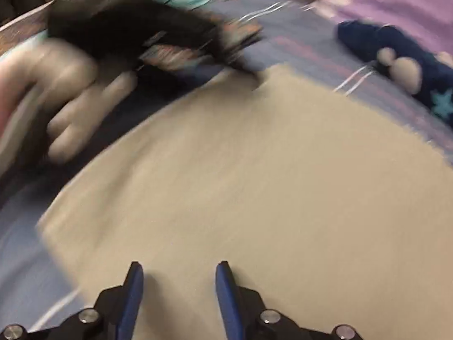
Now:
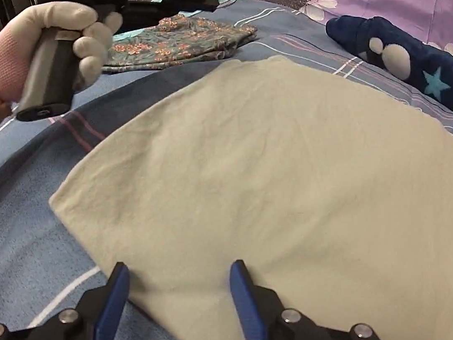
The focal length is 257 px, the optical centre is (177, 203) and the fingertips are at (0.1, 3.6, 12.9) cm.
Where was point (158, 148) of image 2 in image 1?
[142, 171]
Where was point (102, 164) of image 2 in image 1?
[85, 189]
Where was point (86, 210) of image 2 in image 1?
[70, 232]
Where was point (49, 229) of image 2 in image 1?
[37, 249]
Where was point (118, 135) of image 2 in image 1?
[103, 158]
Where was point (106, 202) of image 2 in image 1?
[89, 224]
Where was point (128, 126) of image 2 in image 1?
[113, 148]
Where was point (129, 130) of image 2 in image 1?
[114, 153]
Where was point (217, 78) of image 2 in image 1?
[210, 93]
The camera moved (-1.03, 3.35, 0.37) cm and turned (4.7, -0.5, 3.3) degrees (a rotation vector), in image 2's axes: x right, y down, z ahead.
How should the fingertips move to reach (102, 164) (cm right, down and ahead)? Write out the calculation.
Same point in image 1: (85, 189)
Lens distortion: small
With the camera's turn undone = (85, 189) rotated by (-4.7, 0.5, -3.3) degrees = (88, 215)
Shift in y = 215 − 164 = 51 px
Pixels from centre = 215 − 203 = 12 px
Depth = (focal length × move down − pixels from centre × move ahead) / shift = (257 × 3.35 − 12 × 0.37) / 51 = (860.95 − 4.44) / 51 = 856.51 / 51 = 16.8 cm
Right of the camera ≈ -5.1 cm
Down from the camera ≈ -2.6 cm
From the fingertips = (right, down, depth) − fingertips = (-5.1, -2.6, 16.8) − (0.1, 3.6, 12.9) = (-5.2, -6.2, 3.9) cm
Between the fingers? no
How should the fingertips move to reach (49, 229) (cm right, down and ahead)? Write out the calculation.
Same point in image 1: (37, 249)
Lens distortion: too large to triangulate
Depth by eye ≈ 14.1 cm
Right of the camera ≈ -7.7 cm
Down from the camera ≈ 1.6 cm
From the fingertips = (right, down, depth) − fingertips = (-7.7, 1.6, 14.1) − (0.1, 3.6, 12.9) = (-7.8, -2.0, 1.2) cm
Between the fingers? no
